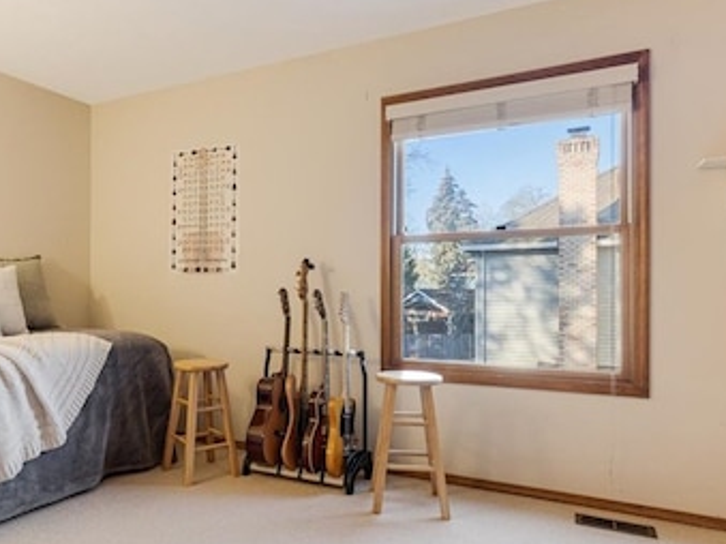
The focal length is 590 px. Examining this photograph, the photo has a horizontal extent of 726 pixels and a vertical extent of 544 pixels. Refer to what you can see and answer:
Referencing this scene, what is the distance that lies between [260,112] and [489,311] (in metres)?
1.76

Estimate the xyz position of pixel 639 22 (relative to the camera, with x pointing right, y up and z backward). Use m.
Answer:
(1.15, 1.08, -2.95)

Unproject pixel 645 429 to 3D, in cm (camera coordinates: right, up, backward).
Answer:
(119, -70, -287)

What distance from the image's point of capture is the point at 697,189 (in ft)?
9.34

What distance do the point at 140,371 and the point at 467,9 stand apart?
2466mm

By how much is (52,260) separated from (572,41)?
324cm

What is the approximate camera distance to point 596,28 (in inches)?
118

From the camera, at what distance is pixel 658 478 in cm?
285

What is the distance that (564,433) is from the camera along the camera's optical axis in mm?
2980

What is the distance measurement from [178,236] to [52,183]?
95 cm

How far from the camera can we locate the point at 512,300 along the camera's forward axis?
124 inches

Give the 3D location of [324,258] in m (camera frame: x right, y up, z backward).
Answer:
(-0.25, 0.08, -3.41)

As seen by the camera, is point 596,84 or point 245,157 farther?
point 245,157

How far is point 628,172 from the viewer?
9.72ft

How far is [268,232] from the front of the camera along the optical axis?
3534 mm

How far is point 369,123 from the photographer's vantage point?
3360 millimetres

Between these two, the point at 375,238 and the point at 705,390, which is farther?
the point at 375,238

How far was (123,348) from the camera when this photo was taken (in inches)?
113

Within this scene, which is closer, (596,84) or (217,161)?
(596,84)

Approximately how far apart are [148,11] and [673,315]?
9.05 feet

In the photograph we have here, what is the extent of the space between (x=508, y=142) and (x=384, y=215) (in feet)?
2.27
